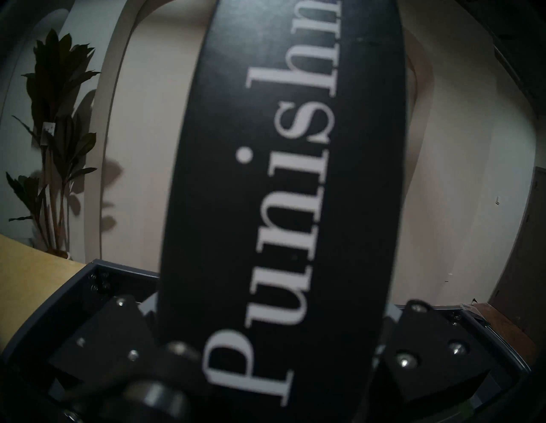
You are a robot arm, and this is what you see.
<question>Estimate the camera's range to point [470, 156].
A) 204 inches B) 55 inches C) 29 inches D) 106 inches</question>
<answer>B)</answer>
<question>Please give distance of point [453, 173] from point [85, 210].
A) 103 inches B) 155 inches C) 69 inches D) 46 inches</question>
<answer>A)</answer>
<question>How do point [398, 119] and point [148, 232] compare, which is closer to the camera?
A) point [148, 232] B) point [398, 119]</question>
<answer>B)</answer>
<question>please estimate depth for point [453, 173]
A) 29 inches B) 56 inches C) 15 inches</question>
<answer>B)</answer>
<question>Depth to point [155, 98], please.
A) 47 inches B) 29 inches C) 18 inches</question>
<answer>A)</answer>
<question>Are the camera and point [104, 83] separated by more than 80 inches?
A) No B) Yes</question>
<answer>A)</answer>
